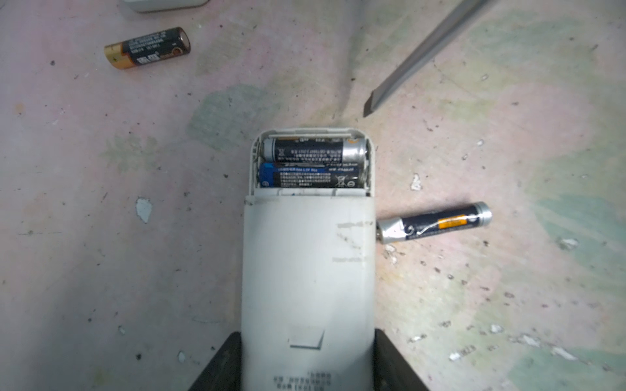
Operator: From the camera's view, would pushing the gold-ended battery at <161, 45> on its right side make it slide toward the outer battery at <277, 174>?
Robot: no
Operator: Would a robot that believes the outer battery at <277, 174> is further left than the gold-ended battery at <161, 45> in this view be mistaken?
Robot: yes
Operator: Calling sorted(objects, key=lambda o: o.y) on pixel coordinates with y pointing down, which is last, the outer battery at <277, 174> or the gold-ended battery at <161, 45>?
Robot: the outer battery
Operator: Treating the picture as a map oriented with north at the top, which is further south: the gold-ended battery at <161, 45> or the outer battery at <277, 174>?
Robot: the outer battery
